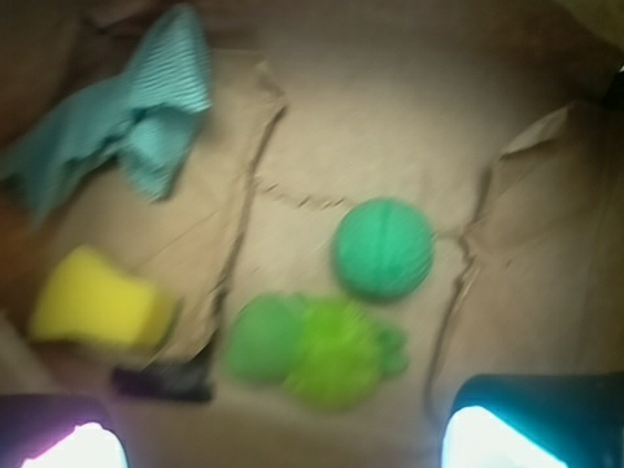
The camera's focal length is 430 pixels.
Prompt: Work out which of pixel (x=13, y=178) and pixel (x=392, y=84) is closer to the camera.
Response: Pixel (x=13, y=178) is nearer.

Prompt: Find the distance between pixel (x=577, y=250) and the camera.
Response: 0.192 m or so.

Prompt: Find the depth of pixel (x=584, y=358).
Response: It's 0.184 m away.

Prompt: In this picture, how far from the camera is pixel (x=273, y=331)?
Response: Somewhere near 0.169 m.

